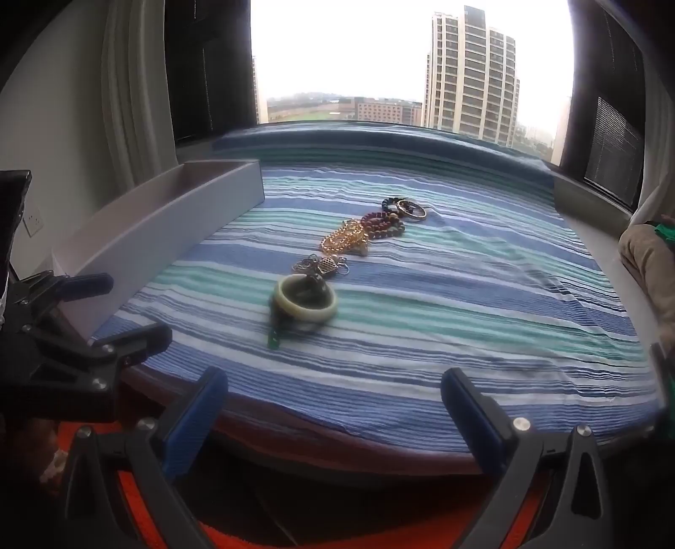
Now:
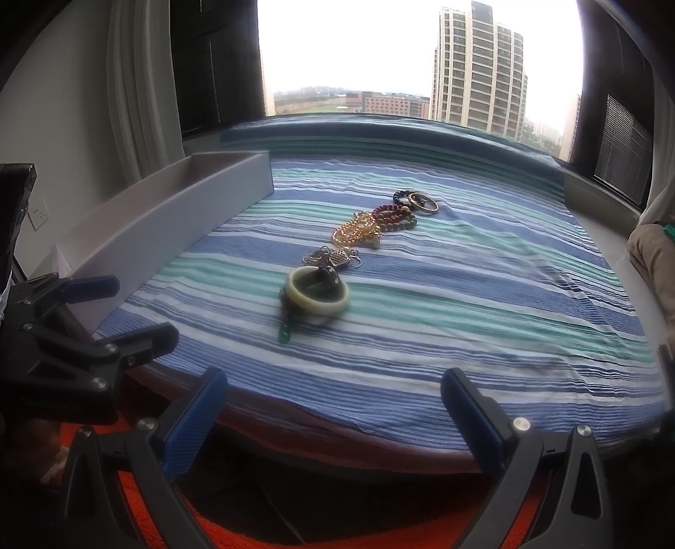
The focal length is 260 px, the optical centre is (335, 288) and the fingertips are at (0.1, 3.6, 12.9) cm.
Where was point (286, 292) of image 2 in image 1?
[275, 300]
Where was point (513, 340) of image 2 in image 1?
[499, 343]
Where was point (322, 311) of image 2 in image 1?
[311, 318]
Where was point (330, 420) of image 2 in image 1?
[318, 423]
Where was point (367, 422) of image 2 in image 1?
[354, 424]
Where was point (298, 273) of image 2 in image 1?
[287, 281]
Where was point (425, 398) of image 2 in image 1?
[411, 401]
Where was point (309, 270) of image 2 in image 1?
[298, 278]
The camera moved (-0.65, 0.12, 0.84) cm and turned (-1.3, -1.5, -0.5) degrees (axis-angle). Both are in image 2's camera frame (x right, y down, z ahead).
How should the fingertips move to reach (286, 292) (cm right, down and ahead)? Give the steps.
In image 1: (275, 300)
Lens distortion: small
With the camera's turn undone = (275, 300) rotated by (1.3, 1.5, 0.5) degrees = (282, 294)
Parallax in x = 282 − 286 = -4 px, too small to triangulate
Estimated depth ≈ 29.1 cm
Right of the camera = (x − centre x) × depth ÷ focal length = (286 − 335) × 29.1 ÷ 260 = -5.5 cm
Down from the camera = (y − centre y) × depth ÷ focal length = (292 − 288) × 29.1 ÷ 260 = 0.4 cm
Offset = (right, down, depth) − fingertips = (-5.5, 0.4, 29.1) − (0.1, 3.6, 12.9) = (-5.6, -3.2, 16.2) cm
Between the fingers? no
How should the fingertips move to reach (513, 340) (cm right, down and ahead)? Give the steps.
In image 1: (499, 343)
Lens distortion: too large to triangulate
Estimated depth ≈ 25.6 cm
Right of the camera ≈ 21.4 cm
Down from the camera ≈ 6.2 cm
Offset = (right, down, depth) − fingertips = (21.4, 6.2, 25.6) − (0.1, 3.6, 12.9) = (21.3, 2.6, 12.7) cm
Between the fingers? no
